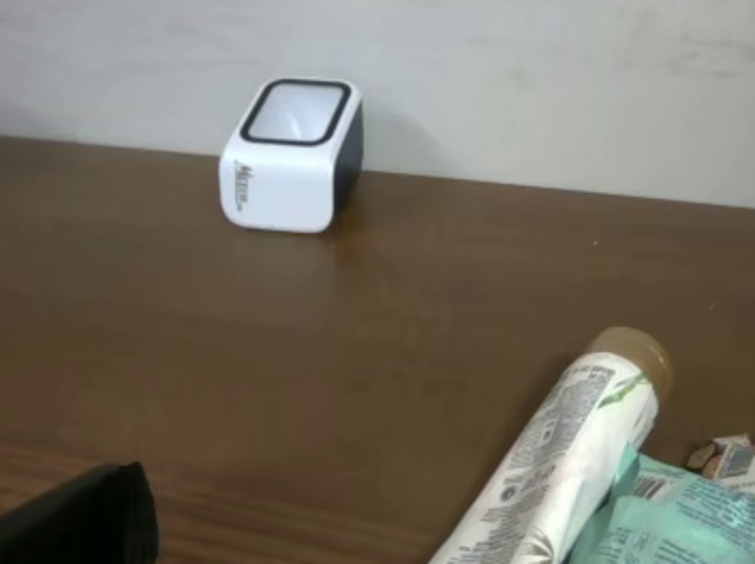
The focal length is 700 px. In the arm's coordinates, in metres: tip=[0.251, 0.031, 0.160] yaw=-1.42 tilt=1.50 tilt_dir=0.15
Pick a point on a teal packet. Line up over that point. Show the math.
Teal packet: at (745, 547)
Where the gripper would land: below the image
Gap right in the image ≈ 0.085 m
Gap up in the image ≈ 0.081 m
Image right, in the arm's axes = (cos(yaw), sin(yaw)) = (cos(-1.42), sin(-1.42)) = (0.150, -0.989)
Image up, in the arm's axes = (-sin(yaw), cos(yaw)) = (0.989, 0.150)
Move = gap right × image right + gap up × image up = 0.085 × (0.150, -0.989) + 0.081 × (0.989, 0.150) = (0.093, -0.072) m
Target = tip + move = (0.251, 0.031) + (0.093, -0.072) = (0.344, -0.041) m
Distance to move = √(0.093² + (-0.072)²) = 0.118 m
Lined up already (within 0.02 m)? 0.118 ≥ 0.02, so no
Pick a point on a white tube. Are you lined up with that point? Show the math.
White tube: at (542, 496)
Where the gripper would land: below the image
Gap right in the image ≈ 0.025 m
Gap up in the image ≈ 0.116 m
Image right, in the arm's axes = (cos(yaw), sin(yaw)) = (cos(-1.42), sin(-1.42)) = (0.150, -0.989)
Image up, in the arm's axes = (-sin(yaw), cos(yaw)) = (0.989, 0.150)
Move = gap right × image right + gap up × image up = 0.025 × (0.150, -0.989) + 0.116 × (0.989, 0.150) = (0.118, -0.007) m
Target = tip + move = (0.251, 0.031) + (0.118, -0.007) = (0.369, 0.024) m
Distance to move = √(0.118² + (-0.007)²) = 0.118 m
Lined up (within 0.02 m)? 0.118 ≥ 0.02, so no
